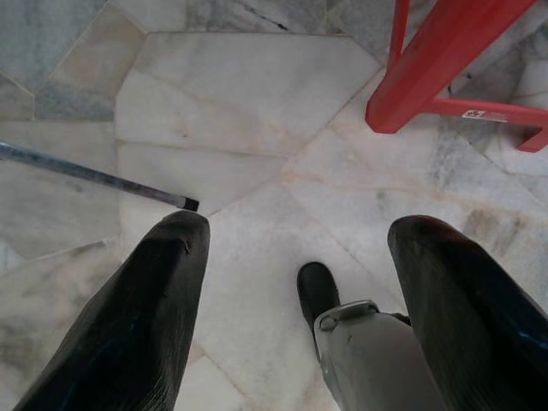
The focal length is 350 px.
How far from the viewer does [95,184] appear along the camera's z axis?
0.68m

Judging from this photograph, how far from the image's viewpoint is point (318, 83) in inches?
26.90

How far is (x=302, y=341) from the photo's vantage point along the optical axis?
2.085ft

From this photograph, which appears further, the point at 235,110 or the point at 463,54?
the point at 235,110

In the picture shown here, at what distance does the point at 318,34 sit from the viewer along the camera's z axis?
0.69m

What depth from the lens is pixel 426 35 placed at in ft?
1.43

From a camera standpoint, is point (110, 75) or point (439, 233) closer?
point (439, 233)

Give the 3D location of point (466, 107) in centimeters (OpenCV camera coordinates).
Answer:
(29.5, -15.4, 54.0)

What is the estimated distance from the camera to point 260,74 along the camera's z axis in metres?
0.69

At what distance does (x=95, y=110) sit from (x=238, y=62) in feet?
1.00

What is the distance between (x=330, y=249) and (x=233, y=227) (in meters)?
0.19

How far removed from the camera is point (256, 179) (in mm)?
669

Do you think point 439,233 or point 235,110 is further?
point 235,110

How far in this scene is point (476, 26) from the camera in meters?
0.38

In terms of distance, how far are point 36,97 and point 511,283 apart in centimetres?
86.9

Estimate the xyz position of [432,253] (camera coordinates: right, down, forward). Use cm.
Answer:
(3.5, 1.1, 7.8)

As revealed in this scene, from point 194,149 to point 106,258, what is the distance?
0.883ft
